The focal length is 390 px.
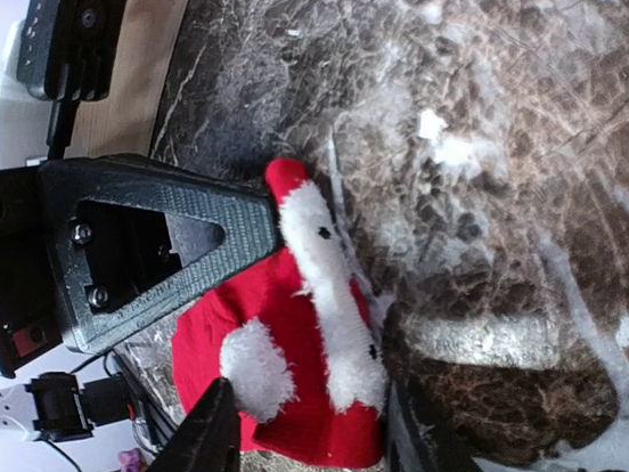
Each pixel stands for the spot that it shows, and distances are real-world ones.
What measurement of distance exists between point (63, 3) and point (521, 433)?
0.18m

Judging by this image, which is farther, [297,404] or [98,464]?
[98,464]

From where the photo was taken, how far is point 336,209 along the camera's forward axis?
103 millimetres

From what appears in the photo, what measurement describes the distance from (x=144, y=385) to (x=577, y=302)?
1.435 ft

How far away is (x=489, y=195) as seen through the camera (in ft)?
0.22

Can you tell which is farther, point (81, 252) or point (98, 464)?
point (98, 464)

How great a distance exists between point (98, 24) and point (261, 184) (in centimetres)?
9.1

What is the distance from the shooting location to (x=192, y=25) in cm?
16.7

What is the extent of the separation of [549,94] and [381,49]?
1.63 inches

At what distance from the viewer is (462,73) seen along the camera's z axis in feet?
0.22

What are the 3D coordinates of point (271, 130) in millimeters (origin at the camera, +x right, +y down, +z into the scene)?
(-14, -34, 122)

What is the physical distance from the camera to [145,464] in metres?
0.53

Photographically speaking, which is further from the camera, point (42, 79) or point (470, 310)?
point (42, 79)

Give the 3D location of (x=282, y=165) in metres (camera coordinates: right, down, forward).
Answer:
(-0.009, -0.019, 0.104)

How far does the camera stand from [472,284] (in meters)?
0.07

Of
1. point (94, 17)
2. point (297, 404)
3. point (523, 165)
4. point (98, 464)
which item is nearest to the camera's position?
point (523, 165)

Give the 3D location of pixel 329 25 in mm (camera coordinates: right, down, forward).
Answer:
(4, -57, 95)

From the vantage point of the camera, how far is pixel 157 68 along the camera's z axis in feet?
0.63

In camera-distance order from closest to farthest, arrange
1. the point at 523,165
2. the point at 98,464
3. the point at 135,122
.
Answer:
1. the point at 523,165
2. the point at 135,122
3. the point at 98,464

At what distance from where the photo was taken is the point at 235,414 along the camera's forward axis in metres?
0.07

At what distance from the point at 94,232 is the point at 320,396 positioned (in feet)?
0.28

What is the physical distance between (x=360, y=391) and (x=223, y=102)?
0.389 ft

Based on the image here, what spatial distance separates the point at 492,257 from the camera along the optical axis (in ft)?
0.23
